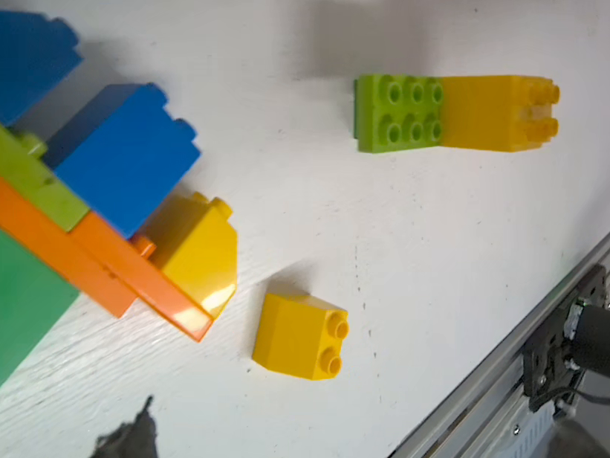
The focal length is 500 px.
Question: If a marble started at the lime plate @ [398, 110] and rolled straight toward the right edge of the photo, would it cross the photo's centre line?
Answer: no

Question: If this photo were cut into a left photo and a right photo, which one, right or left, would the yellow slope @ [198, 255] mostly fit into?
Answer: left

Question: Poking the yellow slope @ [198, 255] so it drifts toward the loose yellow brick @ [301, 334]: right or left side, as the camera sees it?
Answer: left

